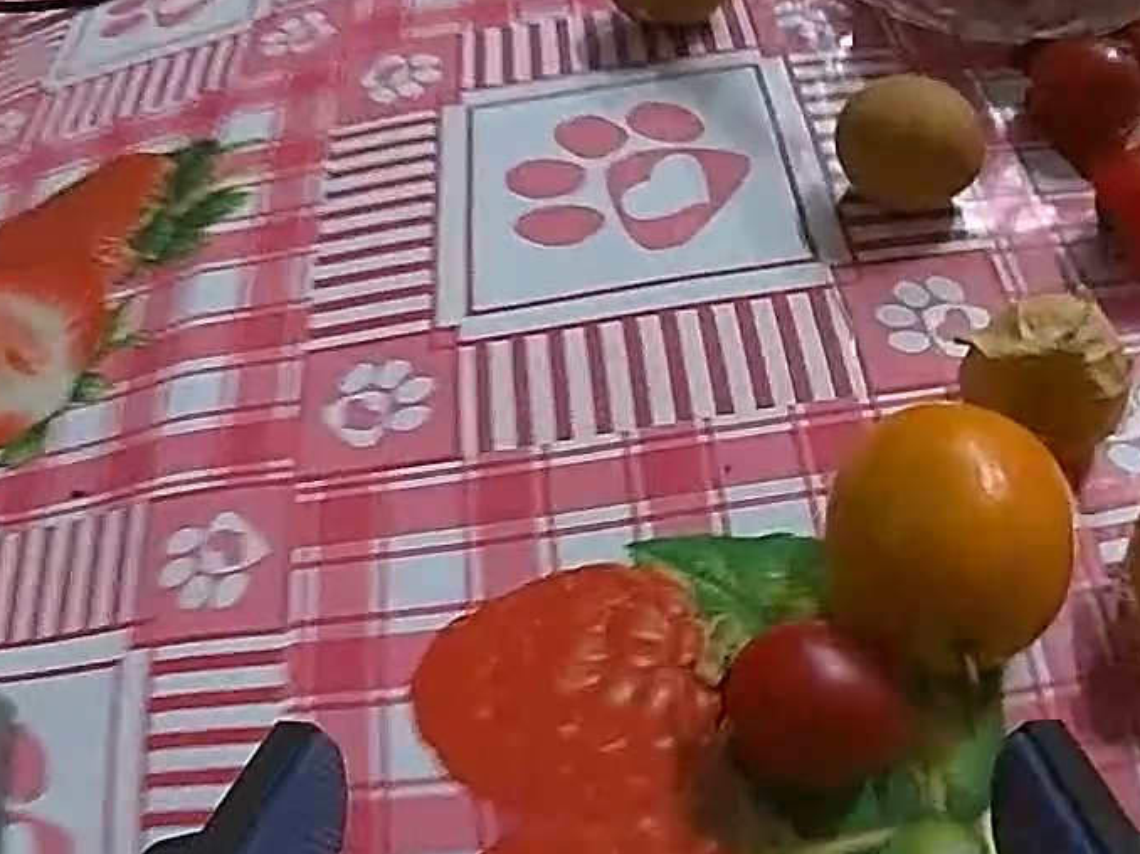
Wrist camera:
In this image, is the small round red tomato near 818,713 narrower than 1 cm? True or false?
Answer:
False.
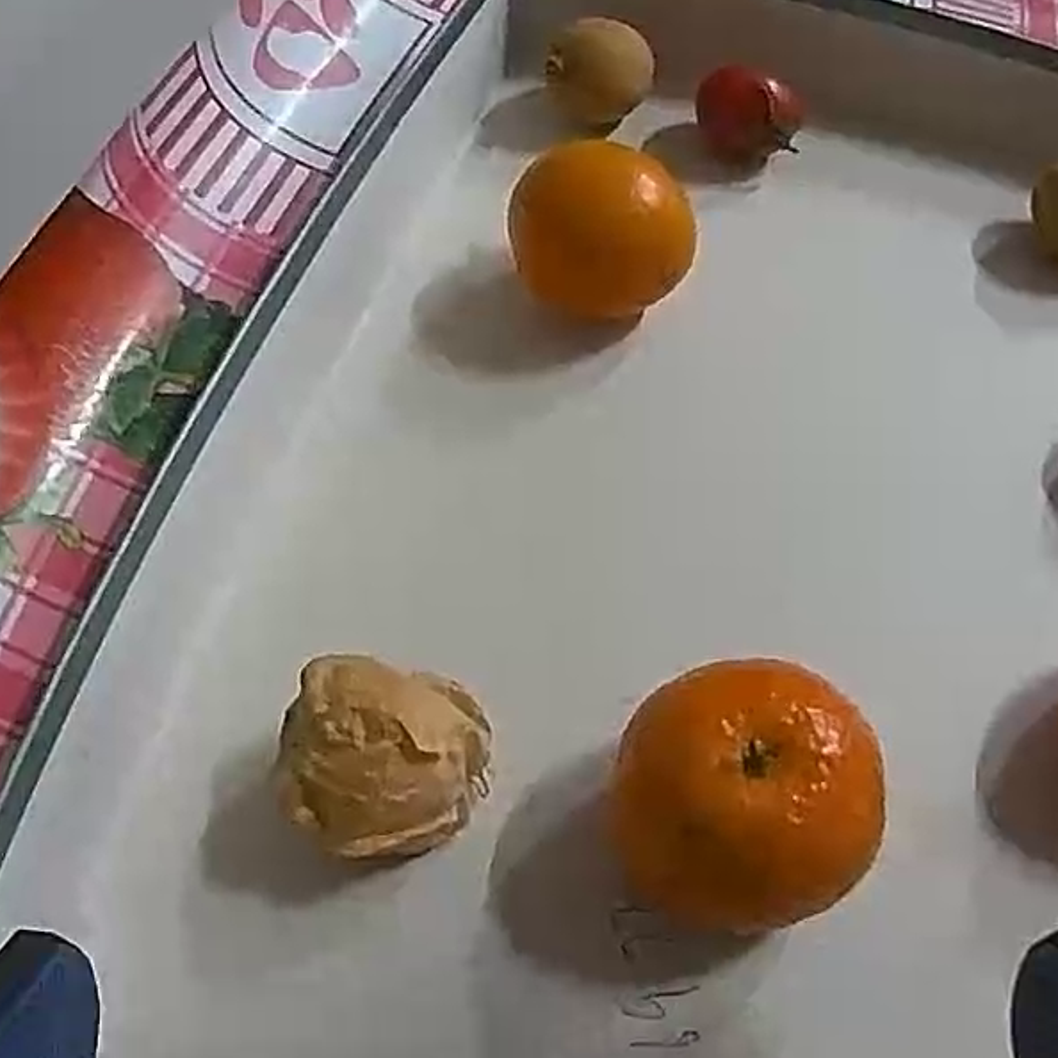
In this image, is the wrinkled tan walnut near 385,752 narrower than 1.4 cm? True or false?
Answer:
False.
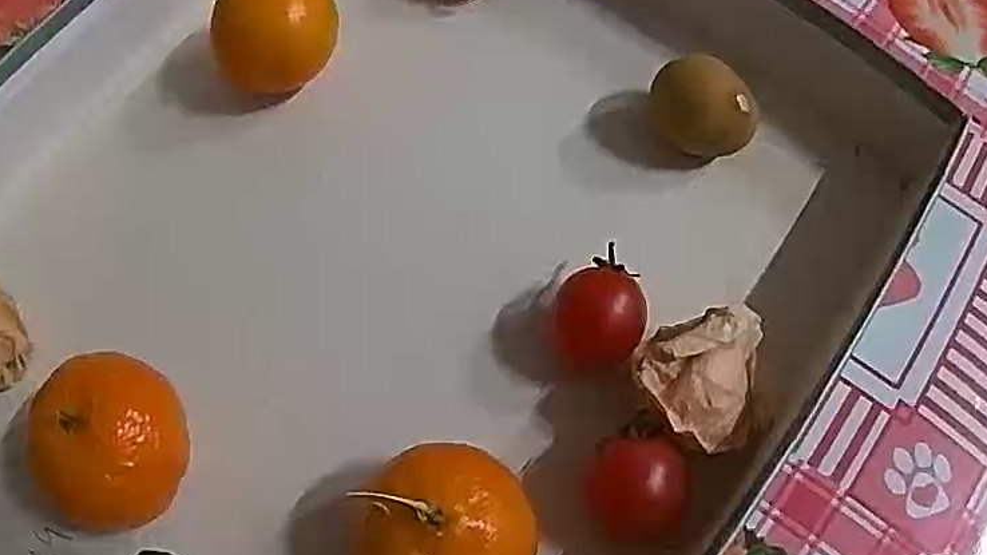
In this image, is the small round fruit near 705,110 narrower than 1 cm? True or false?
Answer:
False.
